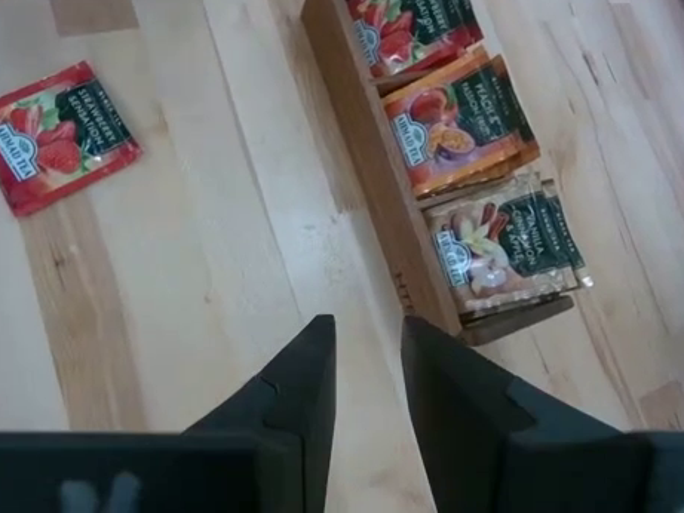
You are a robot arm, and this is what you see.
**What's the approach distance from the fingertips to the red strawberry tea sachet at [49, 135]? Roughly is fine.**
Around 17 cm to go.

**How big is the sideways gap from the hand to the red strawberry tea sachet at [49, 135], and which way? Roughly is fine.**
Roughly 16 cm left for the red strawberry tea sachet at [49, 135].

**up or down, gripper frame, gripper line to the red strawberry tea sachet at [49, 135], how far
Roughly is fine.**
I'd say 2 cm up.

